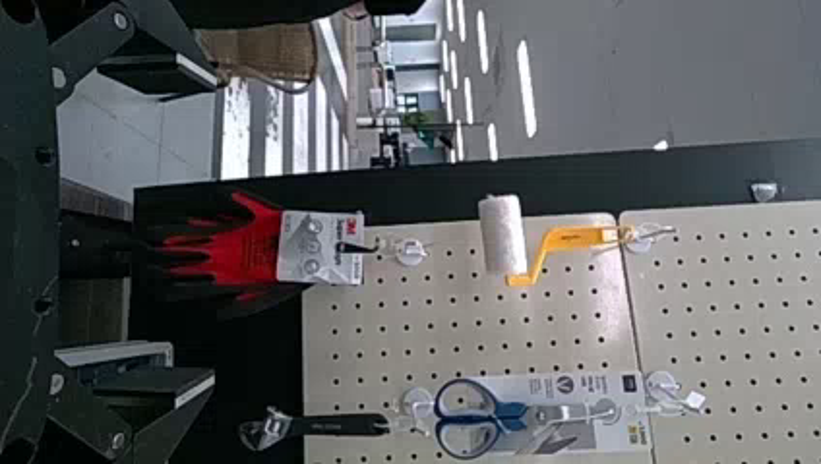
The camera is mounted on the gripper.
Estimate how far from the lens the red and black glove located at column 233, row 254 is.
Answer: 45.0 cm.
